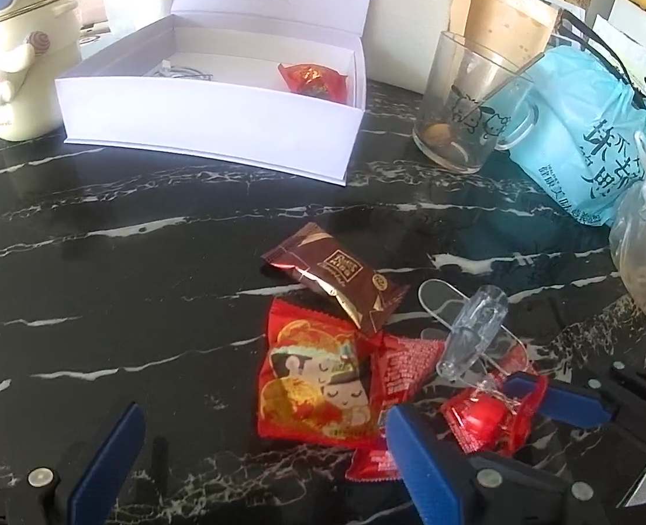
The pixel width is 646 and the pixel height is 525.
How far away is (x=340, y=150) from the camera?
225 millimetres

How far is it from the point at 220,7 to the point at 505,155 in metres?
0.36

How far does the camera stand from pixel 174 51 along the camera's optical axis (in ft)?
1.17

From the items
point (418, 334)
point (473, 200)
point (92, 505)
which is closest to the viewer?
point (92, 505)

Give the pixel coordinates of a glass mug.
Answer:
(465, 101)

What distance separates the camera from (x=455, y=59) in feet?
0.75

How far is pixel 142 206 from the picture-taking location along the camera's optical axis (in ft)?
0.64

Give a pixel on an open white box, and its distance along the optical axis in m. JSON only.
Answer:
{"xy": [220, 107], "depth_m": 0.206}

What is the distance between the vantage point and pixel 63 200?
18.5 cm

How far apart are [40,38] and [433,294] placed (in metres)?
0.32

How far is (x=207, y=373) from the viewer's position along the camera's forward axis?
0.14 m

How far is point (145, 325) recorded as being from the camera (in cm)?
14.9

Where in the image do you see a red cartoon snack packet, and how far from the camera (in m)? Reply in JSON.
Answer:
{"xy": [313, 387], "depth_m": 0.127}

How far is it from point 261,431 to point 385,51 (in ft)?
1.38

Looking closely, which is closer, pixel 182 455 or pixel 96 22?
pixel 182 455

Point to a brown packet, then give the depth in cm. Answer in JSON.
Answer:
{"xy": [337, 272], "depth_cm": 17.8}

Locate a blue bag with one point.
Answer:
(589, 142)

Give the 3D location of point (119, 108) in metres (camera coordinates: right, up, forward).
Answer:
(-0.135, 0.112, 0.204)

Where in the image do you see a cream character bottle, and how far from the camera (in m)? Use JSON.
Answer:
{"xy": [9, 61], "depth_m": 0.143}

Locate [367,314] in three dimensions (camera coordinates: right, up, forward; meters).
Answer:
(0.022, -0.025, 0.172)

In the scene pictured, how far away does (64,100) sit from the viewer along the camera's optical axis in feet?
0.64

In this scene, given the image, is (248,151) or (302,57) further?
(302,57)

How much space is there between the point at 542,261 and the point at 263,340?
235 millimetres
